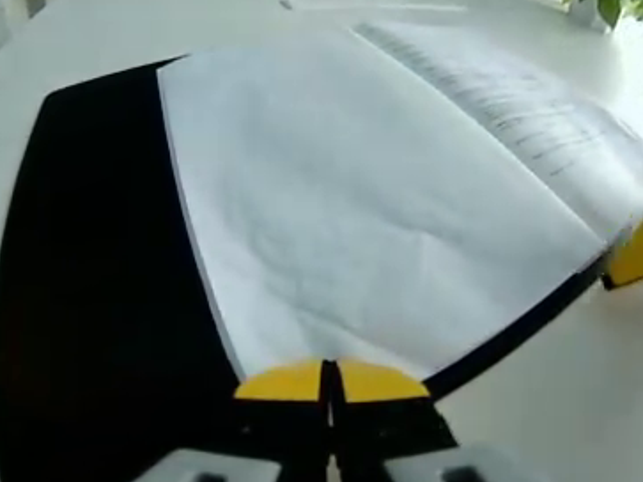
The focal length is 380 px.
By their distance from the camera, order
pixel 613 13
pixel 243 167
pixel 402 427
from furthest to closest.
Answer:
pixel 613 13 > pixel 243 167 > pixel 402 427

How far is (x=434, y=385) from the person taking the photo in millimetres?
126

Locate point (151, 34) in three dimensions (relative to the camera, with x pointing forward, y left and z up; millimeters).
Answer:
(336, 191, 221)

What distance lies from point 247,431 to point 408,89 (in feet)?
0.778

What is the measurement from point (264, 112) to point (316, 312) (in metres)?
0.141

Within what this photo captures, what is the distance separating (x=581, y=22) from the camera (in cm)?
59.0

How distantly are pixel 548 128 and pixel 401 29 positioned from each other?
0.600 ft

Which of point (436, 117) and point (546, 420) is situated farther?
point (436, 117)

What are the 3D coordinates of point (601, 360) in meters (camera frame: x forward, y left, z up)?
(0.127, -0.124, -0.059)

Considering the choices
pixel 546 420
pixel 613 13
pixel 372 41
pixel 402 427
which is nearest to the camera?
pixel 402 427

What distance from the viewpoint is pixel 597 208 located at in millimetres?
176

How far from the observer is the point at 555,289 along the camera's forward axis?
15.2cm

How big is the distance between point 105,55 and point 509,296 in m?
0.399

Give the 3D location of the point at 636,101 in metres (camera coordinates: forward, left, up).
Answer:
(0.317, -0.394, 0.155)

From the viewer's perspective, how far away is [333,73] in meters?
0.258

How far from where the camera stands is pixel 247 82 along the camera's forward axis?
0.828 ft

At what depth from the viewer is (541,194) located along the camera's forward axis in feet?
0.595

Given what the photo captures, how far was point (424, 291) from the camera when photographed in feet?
0.485

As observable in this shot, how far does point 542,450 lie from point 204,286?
0.491ft

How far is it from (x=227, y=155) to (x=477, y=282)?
5.68 inches

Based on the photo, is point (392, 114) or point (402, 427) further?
point (392, 114)

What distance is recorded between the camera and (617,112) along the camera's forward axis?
0.286 meters
